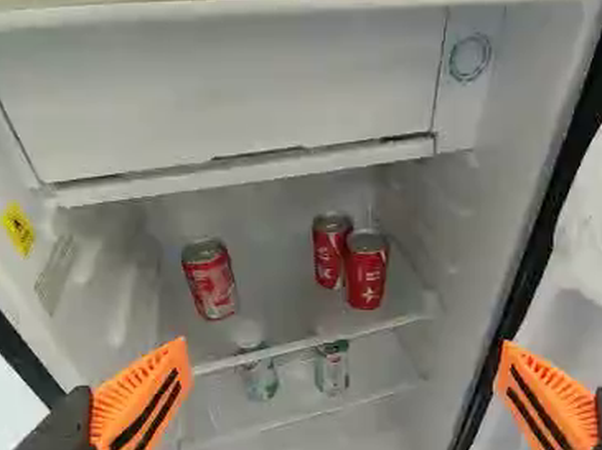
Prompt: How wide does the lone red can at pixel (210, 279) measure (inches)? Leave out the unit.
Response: 2.3

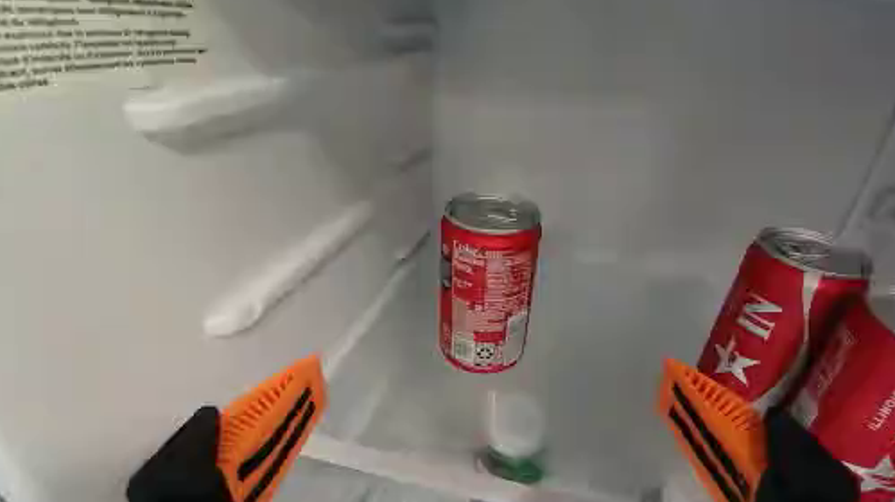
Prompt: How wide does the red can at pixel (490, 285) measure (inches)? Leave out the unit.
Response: 2.2

